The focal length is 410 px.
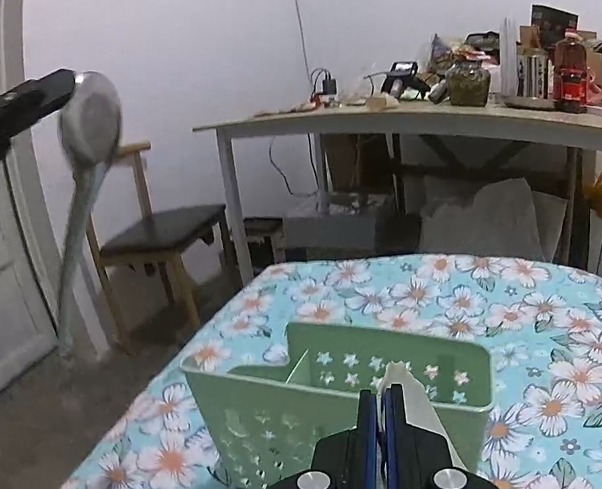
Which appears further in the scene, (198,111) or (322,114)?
(198,111)

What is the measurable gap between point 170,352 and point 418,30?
1880 mm

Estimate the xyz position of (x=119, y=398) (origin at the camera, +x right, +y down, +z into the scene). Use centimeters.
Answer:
(-60.0, 46.1, 115.5)

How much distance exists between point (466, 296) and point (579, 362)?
18.3 centimetres

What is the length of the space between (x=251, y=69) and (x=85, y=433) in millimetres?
1752

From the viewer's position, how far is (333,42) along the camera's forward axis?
214.9 cm

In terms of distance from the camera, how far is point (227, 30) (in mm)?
1776

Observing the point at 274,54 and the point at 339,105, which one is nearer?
the point at 339,105

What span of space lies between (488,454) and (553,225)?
1.19 metres

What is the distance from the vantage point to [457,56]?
1466 millimetres

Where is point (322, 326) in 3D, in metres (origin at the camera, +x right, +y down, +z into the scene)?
(0.014, 0.054, 0.265)

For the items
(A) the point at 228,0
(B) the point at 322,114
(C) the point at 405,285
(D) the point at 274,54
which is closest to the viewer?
(C) the point at 405,285

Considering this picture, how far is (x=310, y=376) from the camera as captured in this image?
274 mm

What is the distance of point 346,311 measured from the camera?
523 millimetres

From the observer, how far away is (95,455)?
0.34 m

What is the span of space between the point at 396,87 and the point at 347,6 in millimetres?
1137

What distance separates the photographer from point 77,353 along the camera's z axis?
56.62 inches

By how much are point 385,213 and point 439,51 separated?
0.86m

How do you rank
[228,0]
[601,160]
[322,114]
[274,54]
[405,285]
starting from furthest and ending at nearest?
[274,54]
[228,0]
[601,160]
[322,114]
[405,285]

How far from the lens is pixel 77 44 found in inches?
46.17

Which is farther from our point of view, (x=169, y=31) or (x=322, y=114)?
(x=169, y=31)

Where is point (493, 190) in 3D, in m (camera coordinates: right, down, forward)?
(0.650, -0.201, 1.292)

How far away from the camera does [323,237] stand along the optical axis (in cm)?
123.9
